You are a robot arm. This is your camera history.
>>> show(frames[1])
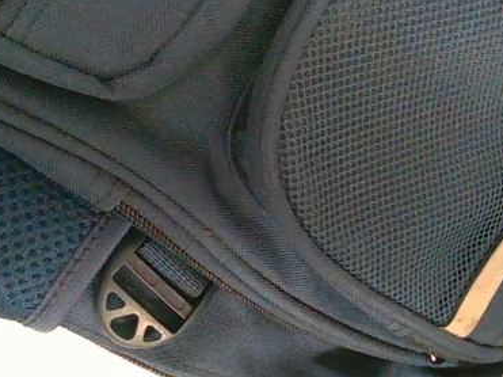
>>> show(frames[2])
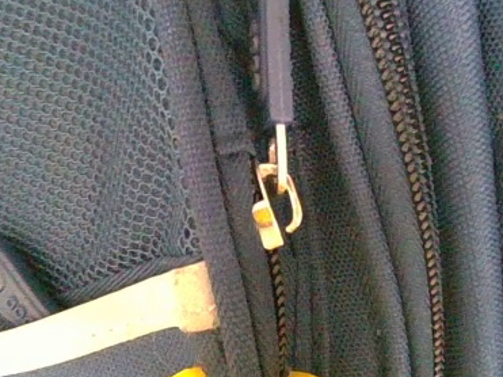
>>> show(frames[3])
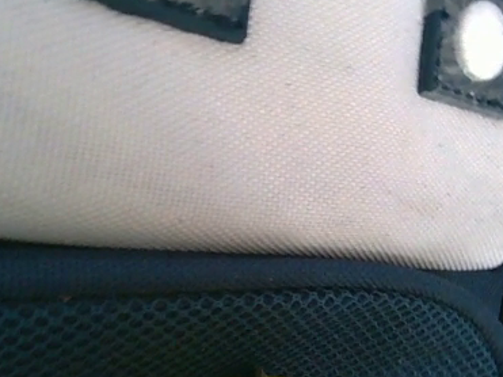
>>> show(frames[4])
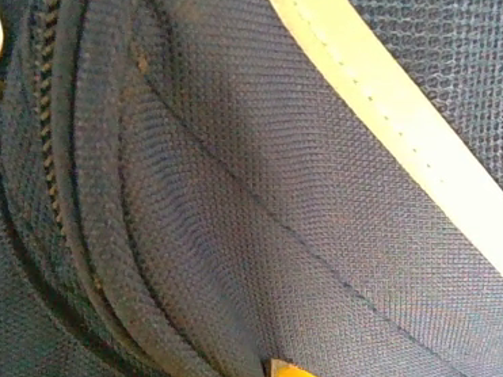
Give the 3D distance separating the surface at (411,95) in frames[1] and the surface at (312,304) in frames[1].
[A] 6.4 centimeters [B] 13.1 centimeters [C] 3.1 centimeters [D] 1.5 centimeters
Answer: A
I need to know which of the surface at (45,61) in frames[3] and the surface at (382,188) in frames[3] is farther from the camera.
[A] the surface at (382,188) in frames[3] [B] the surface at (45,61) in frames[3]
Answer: A
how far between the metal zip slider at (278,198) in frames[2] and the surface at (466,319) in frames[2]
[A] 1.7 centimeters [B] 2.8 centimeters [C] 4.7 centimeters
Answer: C
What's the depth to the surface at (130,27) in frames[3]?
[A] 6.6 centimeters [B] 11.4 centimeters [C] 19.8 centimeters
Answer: A
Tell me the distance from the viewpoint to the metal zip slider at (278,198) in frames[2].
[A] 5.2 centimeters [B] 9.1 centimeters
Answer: B
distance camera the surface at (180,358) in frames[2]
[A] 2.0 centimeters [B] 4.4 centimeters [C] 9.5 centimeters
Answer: C
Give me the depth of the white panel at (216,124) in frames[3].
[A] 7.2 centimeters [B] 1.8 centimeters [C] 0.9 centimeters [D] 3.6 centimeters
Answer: A
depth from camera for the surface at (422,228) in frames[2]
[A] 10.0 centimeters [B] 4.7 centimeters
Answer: A
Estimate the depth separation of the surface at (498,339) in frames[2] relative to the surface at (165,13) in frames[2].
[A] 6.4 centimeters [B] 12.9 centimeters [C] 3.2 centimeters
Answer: C
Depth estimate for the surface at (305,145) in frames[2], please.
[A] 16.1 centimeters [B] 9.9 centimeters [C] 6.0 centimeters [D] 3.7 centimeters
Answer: B
